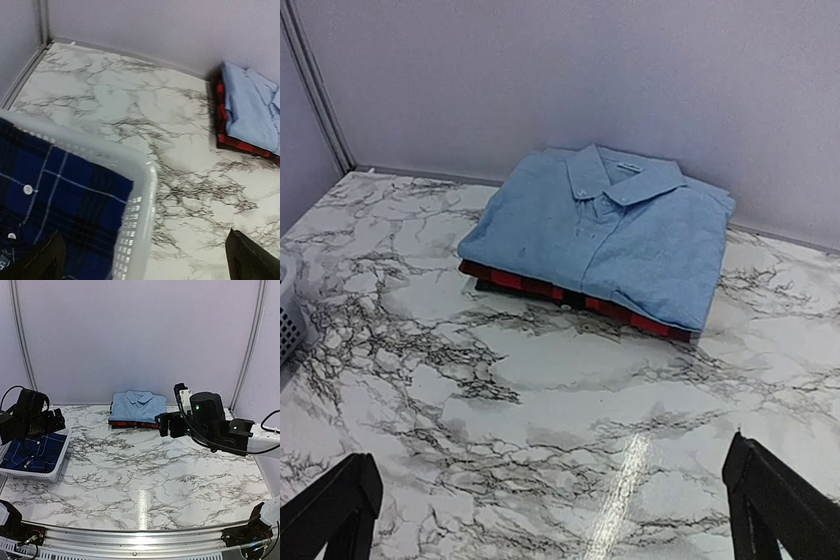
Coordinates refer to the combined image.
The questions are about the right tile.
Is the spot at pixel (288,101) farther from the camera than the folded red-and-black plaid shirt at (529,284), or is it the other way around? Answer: spot at pixel (288,101)
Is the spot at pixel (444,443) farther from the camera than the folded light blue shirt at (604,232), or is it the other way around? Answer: folded light blue shirt at (604,232)
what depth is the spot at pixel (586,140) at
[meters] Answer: 0.542
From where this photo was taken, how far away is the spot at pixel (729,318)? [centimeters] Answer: 42.5
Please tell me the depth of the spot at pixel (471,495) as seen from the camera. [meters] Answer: 0.318
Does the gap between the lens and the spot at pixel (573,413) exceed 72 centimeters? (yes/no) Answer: No
